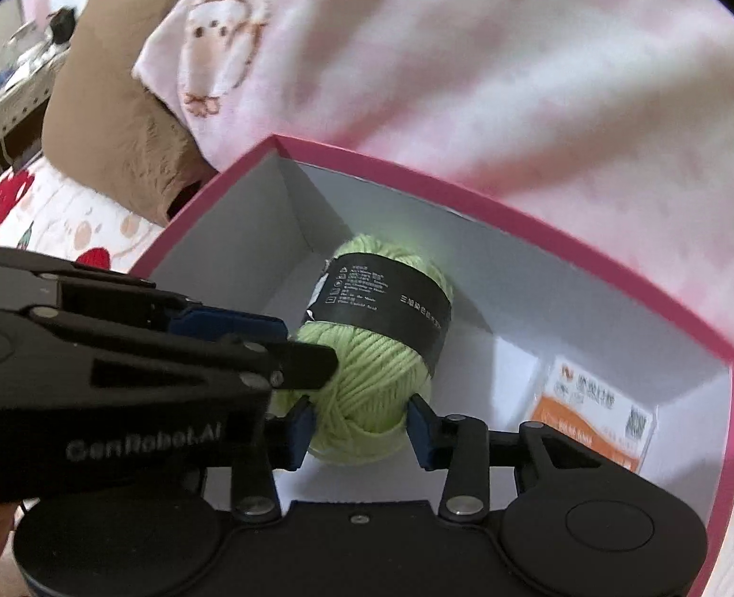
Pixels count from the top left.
How far is the box at x=458, y=193 located from the point at x=594, y=105? Answer in inches. Approx. 3 in
How far is the point at x=550, y=534 located from the point at x=248, y=77? Answer in inches. Approx. 9 in
How far is the point at x=561, y=409 located from the point at x=324, y=392? Answer in inches. Approx. 5 in
How far is the point at x=414, y=225 located from the point at x=571, y=177? Answer in inches. Approx. 3 in
I need to know: is the point at x=571, y=177 over 10 in from the camera? No
Estimate the distance between the camera and the box at x=458, y=193. Answer in inches. Approx. 6 in
What's the distance from my viewpoint to the point at x=594, y=105? Answer in inches. Approx. 4 in
